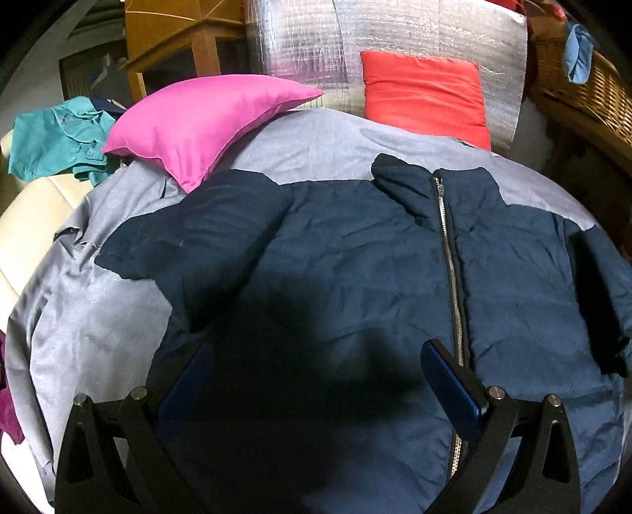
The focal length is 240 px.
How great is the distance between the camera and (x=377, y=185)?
0.266 m

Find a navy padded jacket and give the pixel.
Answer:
(356, 277)

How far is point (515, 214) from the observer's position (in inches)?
8.12

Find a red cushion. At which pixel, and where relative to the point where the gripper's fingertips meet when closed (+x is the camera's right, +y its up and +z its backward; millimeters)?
(423, 95), offset (301, 526, -369)

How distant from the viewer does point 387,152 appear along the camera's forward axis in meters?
0.412

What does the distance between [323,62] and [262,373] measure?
90.9 cm

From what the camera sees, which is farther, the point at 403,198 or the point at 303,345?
the point at 403,198

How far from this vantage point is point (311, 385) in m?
0.152

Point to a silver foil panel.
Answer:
(395, 40)

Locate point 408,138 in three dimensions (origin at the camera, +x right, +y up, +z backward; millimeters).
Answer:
(206, 296, -456)

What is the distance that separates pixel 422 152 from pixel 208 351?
485 mm

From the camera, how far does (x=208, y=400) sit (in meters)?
0.146

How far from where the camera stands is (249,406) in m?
0.142

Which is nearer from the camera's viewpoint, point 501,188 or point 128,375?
point 128,375

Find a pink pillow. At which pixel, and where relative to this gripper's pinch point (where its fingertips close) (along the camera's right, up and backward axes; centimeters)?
[198, 115], offset (-20.7, 30.9, -19.6)

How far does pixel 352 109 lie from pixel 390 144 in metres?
0.438

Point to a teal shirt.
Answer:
(55, 135)

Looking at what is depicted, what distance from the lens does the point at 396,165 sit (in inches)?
10.21

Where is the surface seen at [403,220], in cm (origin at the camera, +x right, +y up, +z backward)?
(9.1, 5.3, -23.7)

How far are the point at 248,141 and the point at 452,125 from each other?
0.531 metres

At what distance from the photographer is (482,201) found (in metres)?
0.226

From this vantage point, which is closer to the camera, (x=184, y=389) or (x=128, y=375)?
(x=184, y=389)

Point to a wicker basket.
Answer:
(604, 87)
